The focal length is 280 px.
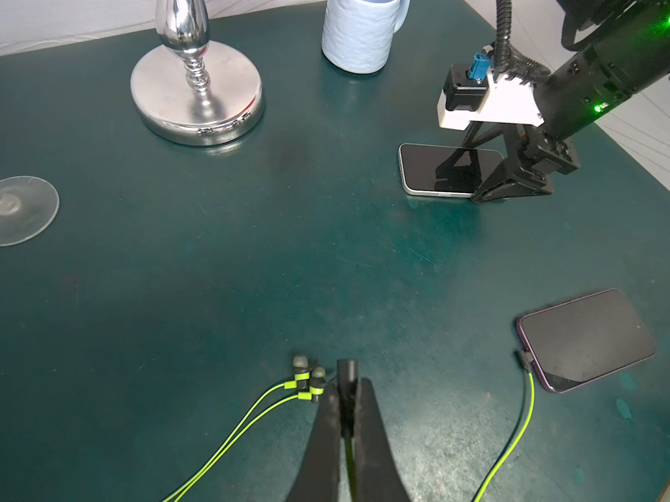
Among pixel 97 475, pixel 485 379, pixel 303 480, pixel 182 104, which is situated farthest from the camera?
pixel 182 104

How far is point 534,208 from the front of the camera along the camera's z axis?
357 millimetres

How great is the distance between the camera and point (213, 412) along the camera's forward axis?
230mm

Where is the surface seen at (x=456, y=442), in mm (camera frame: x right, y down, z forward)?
(105, 154, 245)

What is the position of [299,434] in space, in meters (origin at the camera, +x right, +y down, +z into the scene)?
(-0.029, 0.138, 0.232)

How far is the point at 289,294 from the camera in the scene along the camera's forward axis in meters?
0.273

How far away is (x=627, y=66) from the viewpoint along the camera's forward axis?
0.202 metres

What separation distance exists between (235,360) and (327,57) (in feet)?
1.301

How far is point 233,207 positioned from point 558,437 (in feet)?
1.232

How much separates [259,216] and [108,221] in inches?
5.51

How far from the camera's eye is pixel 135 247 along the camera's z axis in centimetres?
27.0

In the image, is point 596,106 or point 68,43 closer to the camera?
point 596,106

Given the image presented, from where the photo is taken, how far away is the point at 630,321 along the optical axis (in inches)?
12.14

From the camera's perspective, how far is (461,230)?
329 mm

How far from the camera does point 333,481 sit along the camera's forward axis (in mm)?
63

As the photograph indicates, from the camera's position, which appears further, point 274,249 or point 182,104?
point 182,104

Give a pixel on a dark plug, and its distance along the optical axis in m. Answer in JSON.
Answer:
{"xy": [525, 359], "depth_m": 0.276}

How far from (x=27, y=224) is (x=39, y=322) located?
91 millimetres
